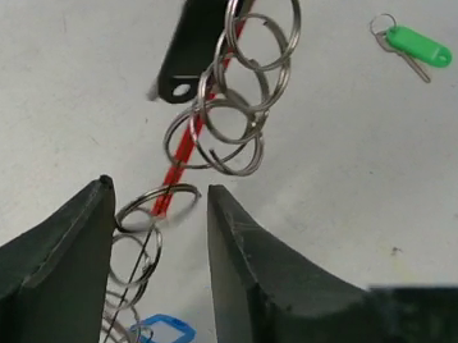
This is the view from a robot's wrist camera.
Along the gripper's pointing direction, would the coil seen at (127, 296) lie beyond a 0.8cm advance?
Yes
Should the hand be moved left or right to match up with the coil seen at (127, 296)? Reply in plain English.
With the gripper as reference, the coil seen at (127, 296) sits to the left.
